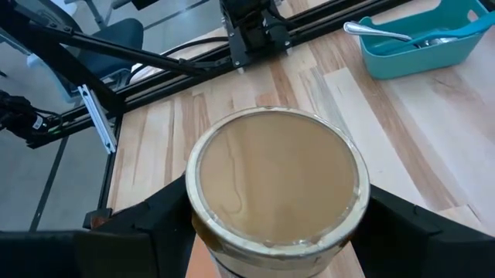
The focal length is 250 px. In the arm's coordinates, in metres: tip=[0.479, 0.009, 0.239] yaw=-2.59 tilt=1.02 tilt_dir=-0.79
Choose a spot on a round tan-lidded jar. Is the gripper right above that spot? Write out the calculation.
Round tan-lidded jar: at (275, 189)
Going straight down, the gripper lands at: (272, 182)
Gap right in the picture ≈ 0.006 m
Gap up in the picture ≈ -0.014 m
Picture right, in the arm's axes = (cos(yaw), sin(yaw)) = (cos(-2.59), sin(-2.59)) = (-0.852, -0.524)
Picture up, in the arm's axes = (-sin(yaw), cos(yaw)) = (0.524, -0.852)
Move = gap right × picture right + gap up × picture up = 0.006 × (-0.852, -0.524) + (-0.014) × (0.524, -0.852) = (-0.012, 0.009) m
New position = tip + move = (0.479, 0.009) + (-0.012, 0.009) = (0.467, 0.018) m
Length of the move = √((-0.012)² + 0.009²) = 0.015 m
Lined up (within 0.02 m)? 0.015 < 0.02, so yes
